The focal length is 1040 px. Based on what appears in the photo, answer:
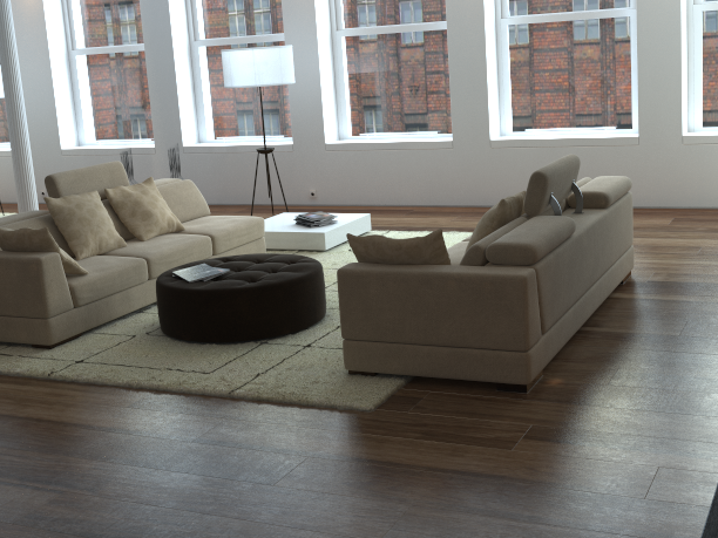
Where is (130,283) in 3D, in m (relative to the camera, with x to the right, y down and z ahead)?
(-1.51, 0.09, 6.91)

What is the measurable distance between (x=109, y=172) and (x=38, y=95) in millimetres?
5393

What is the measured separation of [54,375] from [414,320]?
6.80 feet

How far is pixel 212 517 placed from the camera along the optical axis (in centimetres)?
393

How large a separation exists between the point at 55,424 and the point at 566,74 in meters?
6.70

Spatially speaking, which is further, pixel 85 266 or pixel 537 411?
pixel 85 266

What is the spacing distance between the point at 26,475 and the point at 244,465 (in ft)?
3.08

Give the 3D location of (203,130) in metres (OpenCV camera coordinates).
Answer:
(-1.81, -1.61, 12.07)

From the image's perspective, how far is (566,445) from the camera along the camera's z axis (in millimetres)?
4362

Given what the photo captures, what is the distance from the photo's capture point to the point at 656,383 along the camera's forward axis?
502 cm

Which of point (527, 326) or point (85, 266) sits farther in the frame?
point (85, 266)

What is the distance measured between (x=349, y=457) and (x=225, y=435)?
67 cm

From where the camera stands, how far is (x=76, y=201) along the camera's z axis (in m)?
7.22

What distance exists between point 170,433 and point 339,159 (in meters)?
6.51

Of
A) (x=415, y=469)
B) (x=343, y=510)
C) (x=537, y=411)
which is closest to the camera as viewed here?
(x=343, y=510)

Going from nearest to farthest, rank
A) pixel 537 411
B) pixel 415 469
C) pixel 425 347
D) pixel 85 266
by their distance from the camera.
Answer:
pixel 415 469
pixel 537 411
pixel 425 347
pixel 85 266

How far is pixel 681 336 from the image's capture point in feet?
18.8

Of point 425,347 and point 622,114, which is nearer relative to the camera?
point 425,347

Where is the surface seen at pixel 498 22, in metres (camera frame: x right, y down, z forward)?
(1.38, -2.45, 10.29)

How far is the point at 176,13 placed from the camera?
1164 centimetres

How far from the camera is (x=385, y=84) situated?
1097 centimetres

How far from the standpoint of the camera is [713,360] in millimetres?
5306

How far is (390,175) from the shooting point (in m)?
10.8
